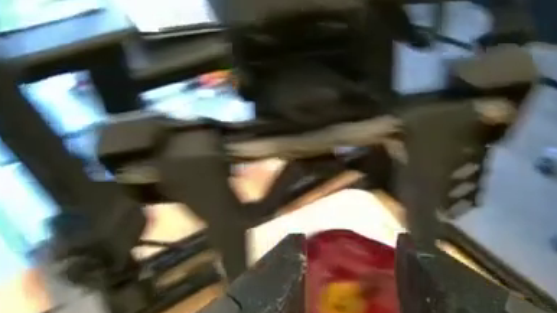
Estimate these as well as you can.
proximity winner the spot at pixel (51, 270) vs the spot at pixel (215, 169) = the spot at pixel (215, 169)
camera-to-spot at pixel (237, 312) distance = 0.067 m
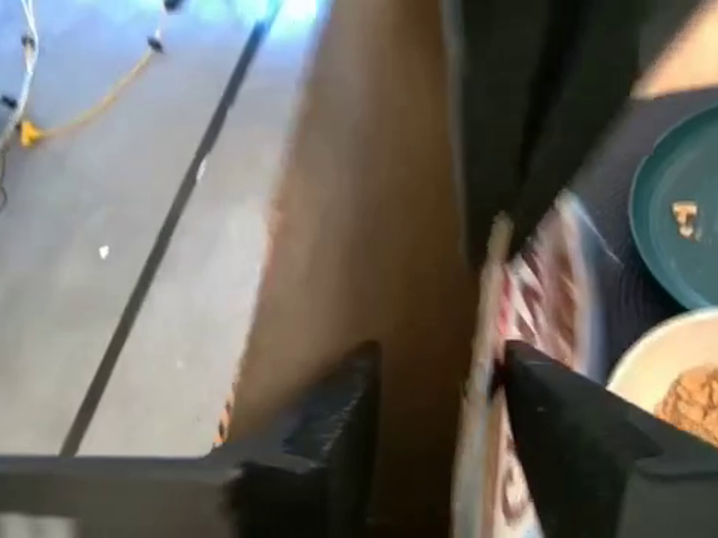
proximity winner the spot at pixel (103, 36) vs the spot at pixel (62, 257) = the spot at pixel (62, 257)
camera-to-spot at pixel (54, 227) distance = 2.230 m
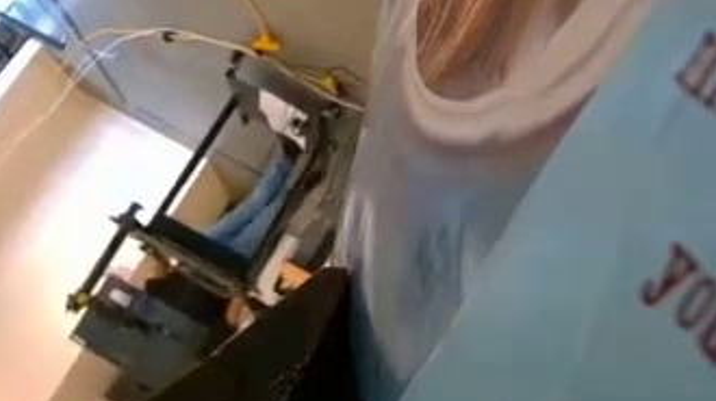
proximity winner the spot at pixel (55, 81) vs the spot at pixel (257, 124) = the spot at pixel (257, 124)
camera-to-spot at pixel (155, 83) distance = 4.354 m
